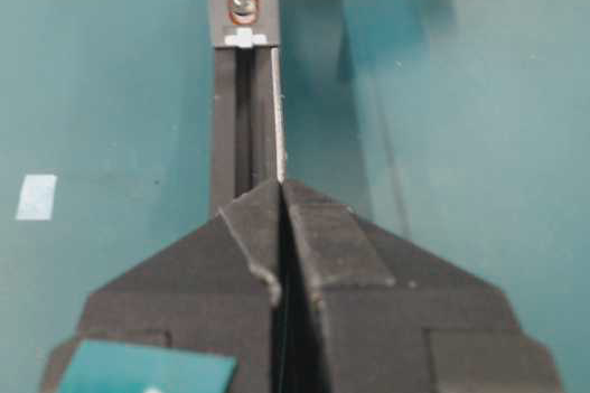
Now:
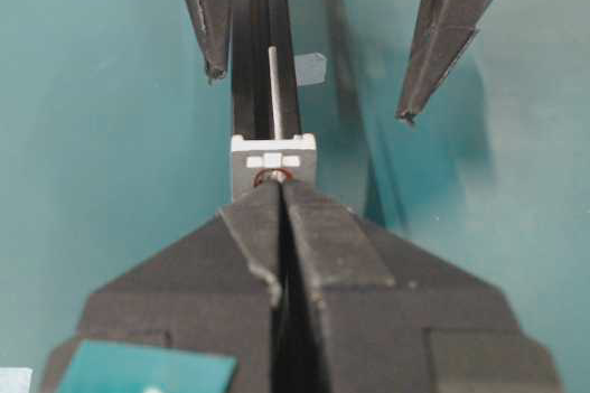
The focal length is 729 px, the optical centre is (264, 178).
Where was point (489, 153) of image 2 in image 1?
[451, 11]
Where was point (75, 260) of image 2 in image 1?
[87, 100]
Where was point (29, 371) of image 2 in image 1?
[51, 182]
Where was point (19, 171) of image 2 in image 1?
[39, 33]
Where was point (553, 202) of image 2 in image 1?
[504, 49]
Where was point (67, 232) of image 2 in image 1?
[81, 79]
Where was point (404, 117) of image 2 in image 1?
out of view
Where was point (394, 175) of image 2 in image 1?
[365, 30]
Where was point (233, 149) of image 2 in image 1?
out of view
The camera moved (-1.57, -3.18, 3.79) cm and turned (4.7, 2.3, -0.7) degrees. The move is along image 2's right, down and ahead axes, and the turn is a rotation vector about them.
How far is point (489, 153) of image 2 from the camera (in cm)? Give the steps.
Same point in image 1: (451, 11)
Lens distortion: small
With the camera's turn undone = (451, 11) rotated by (-4.7, -2.3, 0.7) degrees = (419, 76)
Disparity in y = 76 − 153 = -77 px
Pixels from centre = 76 − 178 = -102 px
Depth = (focal length × move down − pixels from centre × move ahead) ÷ disparity = (729 × (-3.18) − (-102) × 3.79) ÷ (-77) = (-2318.22 − (-386.58)) ÷ (-77) = -1931.64 ÷ (-77) = 25.1 cm
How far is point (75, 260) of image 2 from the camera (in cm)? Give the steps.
Same point in image 1: (87, 100)
Lens distortion: small
With the camera's turn undone = (87, 100) rotated by (-4.7, -2.3, 0.7) degrees = (57, 157)
Disparity in y = 157 − 260 = -103 px
Pixels from centre = 157 − 178 = -21 px
Depth = (focal length × move down − pixels from centre × move ahead) ÷ disparity = (729 × (-3.18) − (-21) × 3.79) ÷ (-103) = (-2318.22 − (-79.59)) ÷ (-103) = -2238.63 ÷ (-103) = 21.7 cm
